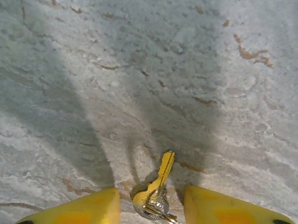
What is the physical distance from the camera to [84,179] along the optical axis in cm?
9.5

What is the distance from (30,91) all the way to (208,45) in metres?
0.07

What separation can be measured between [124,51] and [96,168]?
49 millimetres

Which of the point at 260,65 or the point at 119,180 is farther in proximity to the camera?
the point at 119,180

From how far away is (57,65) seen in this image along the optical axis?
0.259 feet

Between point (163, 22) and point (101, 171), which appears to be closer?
point (163, 22)

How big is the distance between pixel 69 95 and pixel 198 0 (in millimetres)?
55

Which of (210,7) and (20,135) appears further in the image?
(20,135)

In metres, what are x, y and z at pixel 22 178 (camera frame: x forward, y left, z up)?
(0.098, 0.057, -0.030)

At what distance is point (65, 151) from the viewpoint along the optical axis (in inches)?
3.58

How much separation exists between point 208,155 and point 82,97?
0.05m

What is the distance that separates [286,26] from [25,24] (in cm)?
8.6

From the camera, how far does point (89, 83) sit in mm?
80

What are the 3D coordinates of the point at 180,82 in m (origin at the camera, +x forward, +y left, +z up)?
(0.077, -0.011, 0.010)

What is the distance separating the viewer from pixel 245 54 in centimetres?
7.2

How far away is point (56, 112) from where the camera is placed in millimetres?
85

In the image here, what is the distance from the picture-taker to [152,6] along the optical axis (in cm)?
7.0

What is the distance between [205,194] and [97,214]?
0.04 m

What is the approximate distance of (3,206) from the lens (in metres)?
0.10

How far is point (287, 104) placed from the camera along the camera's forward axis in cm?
7.6

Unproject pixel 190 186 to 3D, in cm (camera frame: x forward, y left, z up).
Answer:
(8.8, -1.7, -3.0)
